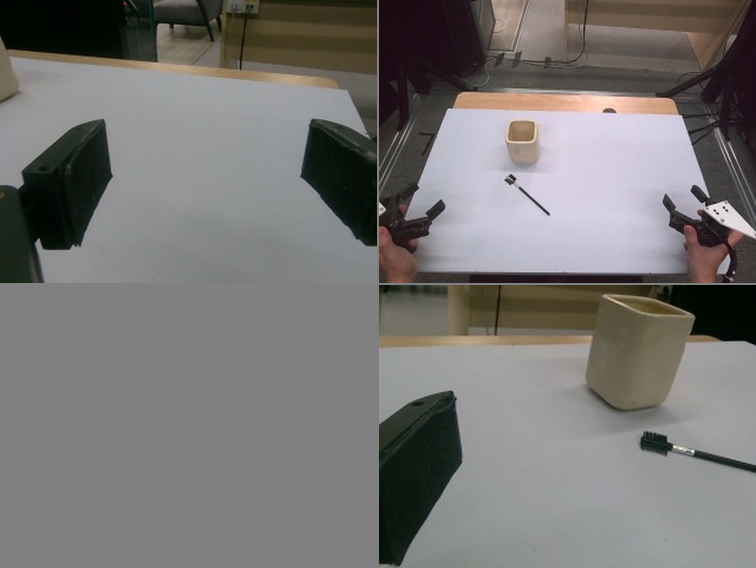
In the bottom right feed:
- the cup at (637, 350) span across: 9.8 cm
- the cup at (637, 350) to the wooden counter at (561, 294) dist: 156.6 cm
